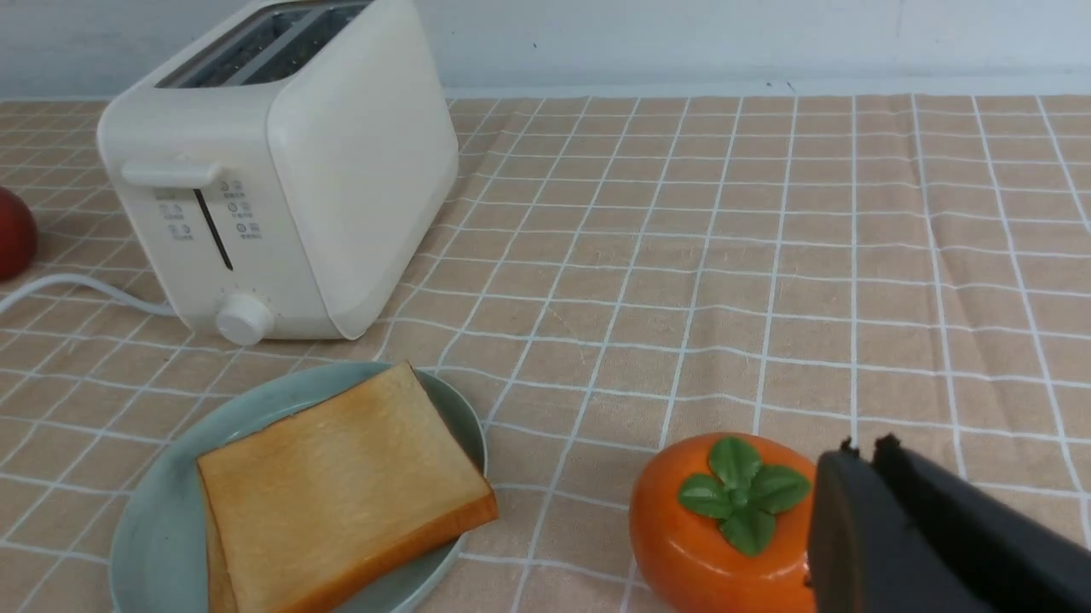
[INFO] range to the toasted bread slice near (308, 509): 35 centimetres
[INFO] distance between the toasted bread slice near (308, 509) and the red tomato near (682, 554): 17 centimetres
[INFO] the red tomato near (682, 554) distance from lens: 30 centimetres
